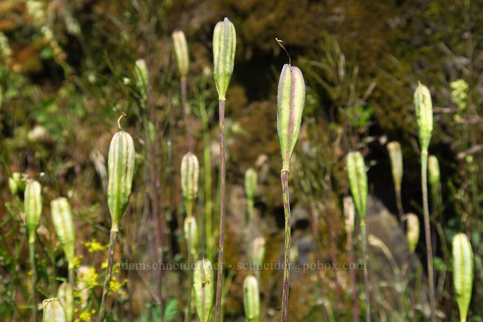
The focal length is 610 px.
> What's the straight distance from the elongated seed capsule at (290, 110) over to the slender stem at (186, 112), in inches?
5.8in.
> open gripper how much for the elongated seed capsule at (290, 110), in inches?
0.4in.
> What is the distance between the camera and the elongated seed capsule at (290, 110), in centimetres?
22.7cm.
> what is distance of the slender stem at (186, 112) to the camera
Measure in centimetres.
36.5cm.
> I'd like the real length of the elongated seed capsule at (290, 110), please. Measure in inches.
1.5in.
